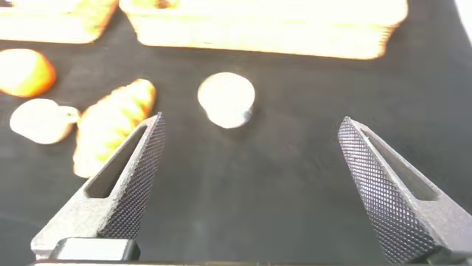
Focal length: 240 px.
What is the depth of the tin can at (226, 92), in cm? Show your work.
Actual span ≈ 7.3 cm
Edges: (226, 72), (226, 128)
Span in pixels = 128 - 72 = 56 px
Depth = focal length * actual span / span in pixels = 240 * 7.3 / 56 = 31.3 cm
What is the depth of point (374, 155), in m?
0.100
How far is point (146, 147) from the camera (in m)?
0.107
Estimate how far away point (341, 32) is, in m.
0.325
